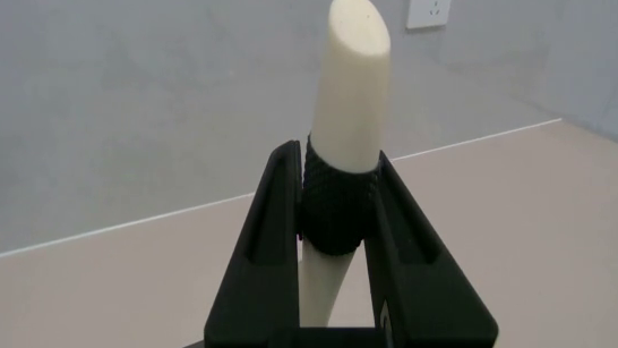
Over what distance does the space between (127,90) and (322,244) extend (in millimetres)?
420

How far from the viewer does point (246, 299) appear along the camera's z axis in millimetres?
68

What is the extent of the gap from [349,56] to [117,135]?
463 mm

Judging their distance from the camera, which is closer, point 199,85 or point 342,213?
point 342,213

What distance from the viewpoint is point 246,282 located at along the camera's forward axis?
7.2 centimetres

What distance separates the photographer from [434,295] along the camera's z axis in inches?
2.77

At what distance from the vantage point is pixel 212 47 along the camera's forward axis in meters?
0.452

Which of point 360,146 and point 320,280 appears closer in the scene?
point 360,146

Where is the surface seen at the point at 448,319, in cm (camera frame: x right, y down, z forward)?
(2.5, 2.6, 6.6)

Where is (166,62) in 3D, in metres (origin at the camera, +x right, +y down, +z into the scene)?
(-0.169, -0.132, 0.440)

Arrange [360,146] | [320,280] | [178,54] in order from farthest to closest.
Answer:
[178,54] > [320,280] > [360,146]

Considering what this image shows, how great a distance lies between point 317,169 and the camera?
94 mm

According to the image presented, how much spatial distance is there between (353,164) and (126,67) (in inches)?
16.49

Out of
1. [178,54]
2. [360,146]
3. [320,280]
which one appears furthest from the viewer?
[178,54]

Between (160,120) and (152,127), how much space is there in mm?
14

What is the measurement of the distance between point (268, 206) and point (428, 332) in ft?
0.152

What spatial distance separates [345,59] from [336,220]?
0.040 m

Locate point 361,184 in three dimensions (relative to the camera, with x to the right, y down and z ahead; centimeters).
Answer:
(1.3, 0.3, 9.4)

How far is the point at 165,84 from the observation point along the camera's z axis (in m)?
0.453

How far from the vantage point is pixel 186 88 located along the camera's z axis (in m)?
0.465

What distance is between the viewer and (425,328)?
2.53 inches

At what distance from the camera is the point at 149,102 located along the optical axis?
18.01 inches
